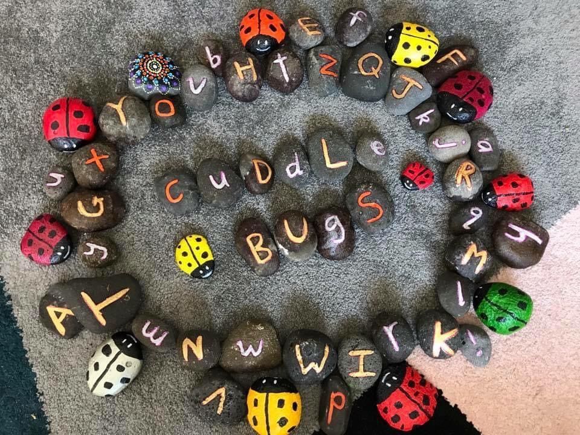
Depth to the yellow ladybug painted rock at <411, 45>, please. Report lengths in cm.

Approximately 68.8 cm.

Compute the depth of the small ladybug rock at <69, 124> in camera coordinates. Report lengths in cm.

Approximately 66.5 cm.

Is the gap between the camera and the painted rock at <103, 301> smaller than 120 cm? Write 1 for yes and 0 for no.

1

